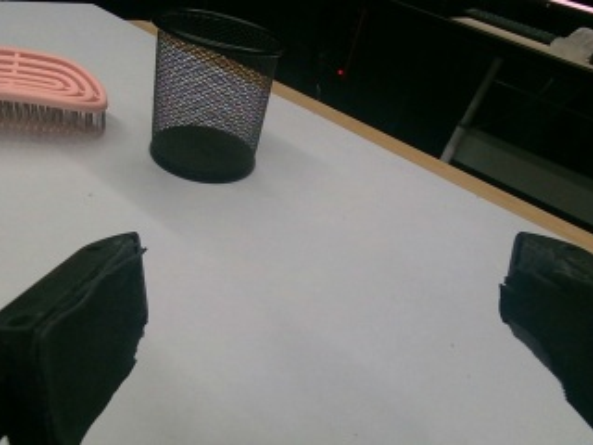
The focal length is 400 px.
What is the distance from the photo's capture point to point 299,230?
0.277 metres

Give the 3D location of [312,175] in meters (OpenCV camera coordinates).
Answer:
(0.013, -0.040, 0.344)

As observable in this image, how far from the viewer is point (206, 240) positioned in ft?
0.803

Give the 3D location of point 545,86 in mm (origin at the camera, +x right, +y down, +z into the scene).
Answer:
(902, -494, 1464)

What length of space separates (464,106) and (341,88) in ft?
2.254

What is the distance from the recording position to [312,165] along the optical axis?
35.9cm

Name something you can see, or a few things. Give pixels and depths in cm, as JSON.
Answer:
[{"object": "brush", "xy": [0, 84], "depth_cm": 26.6}]

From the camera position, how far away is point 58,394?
59 millimetres

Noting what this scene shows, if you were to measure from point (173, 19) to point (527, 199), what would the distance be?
5.413 feet

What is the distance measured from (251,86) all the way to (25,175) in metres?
0.153

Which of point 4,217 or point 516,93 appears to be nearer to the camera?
point 4,217

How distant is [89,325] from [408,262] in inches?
9.47

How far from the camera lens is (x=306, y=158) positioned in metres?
0.367

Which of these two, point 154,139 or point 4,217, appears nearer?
point 4,217

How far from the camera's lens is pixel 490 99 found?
154.1cm

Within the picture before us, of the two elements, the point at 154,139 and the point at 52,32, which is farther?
the point at 52,32

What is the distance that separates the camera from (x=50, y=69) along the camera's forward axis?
0.302 m

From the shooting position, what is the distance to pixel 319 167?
0.358 metres
